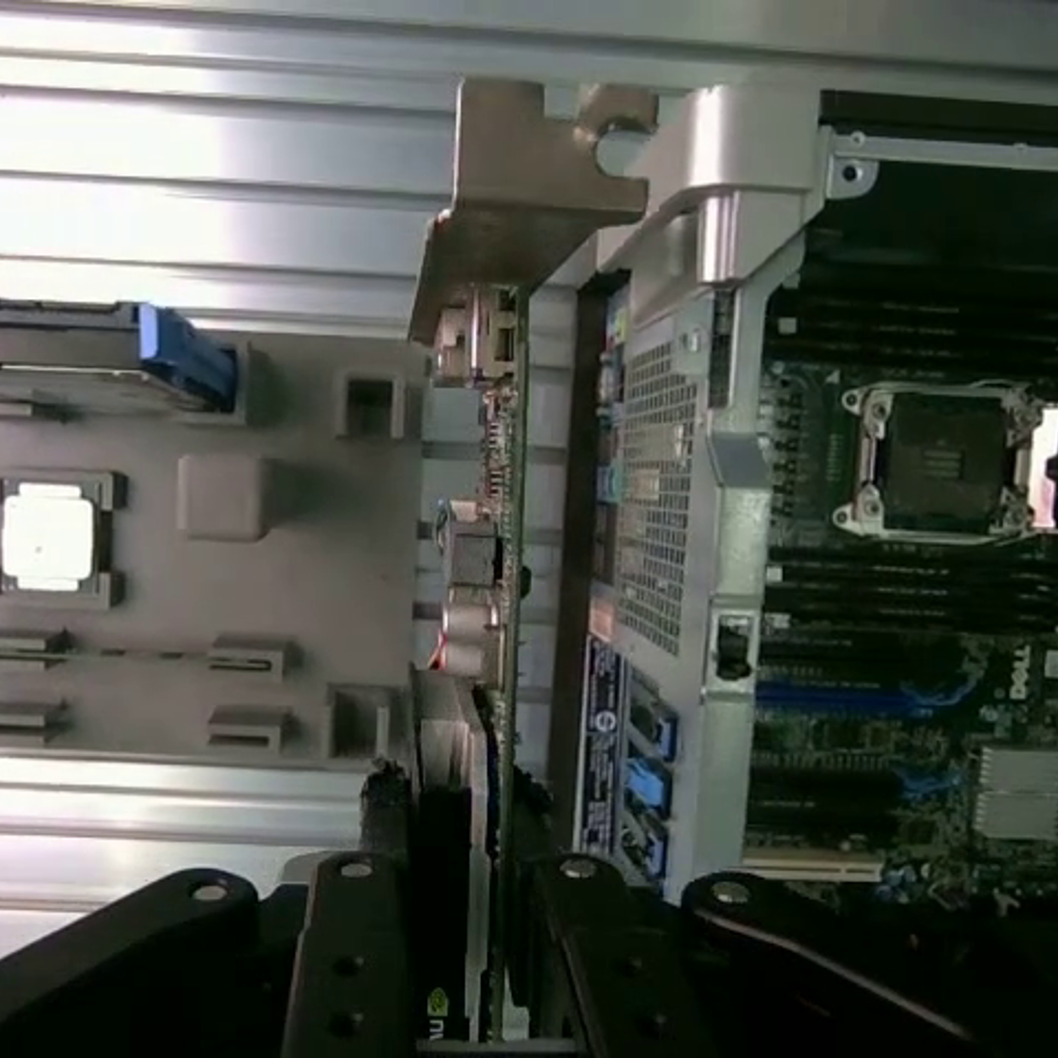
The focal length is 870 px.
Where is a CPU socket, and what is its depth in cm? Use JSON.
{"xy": [944, 450], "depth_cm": 41.0}
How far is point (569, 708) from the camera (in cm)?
42.2
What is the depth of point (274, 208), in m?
0.418
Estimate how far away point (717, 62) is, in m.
0.413
